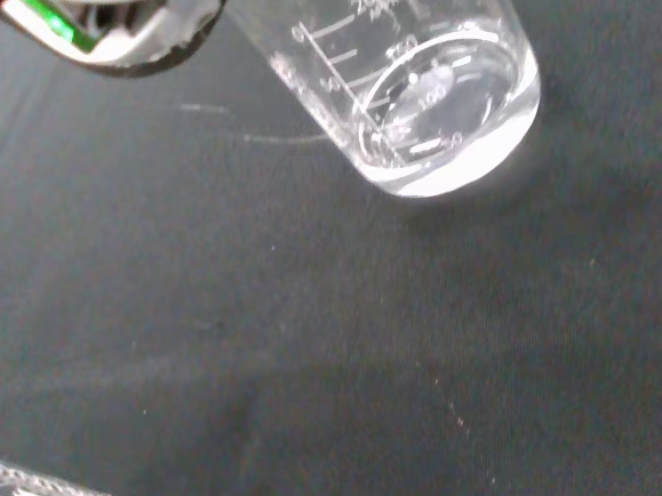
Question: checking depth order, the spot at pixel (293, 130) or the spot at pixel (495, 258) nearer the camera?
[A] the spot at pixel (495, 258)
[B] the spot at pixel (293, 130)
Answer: [A]

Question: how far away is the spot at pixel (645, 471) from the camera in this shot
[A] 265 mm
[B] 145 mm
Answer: [B]

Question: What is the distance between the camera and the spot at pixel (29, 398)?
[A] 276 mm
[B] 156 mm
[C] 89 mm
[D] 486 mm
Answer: [A]

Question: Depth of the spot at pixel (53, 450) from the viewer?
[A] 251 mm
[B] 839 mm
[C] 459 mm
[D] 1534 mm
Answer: [A]

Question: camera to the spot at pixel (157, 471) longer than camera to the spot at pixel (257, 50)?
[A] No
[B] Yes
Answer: [A]

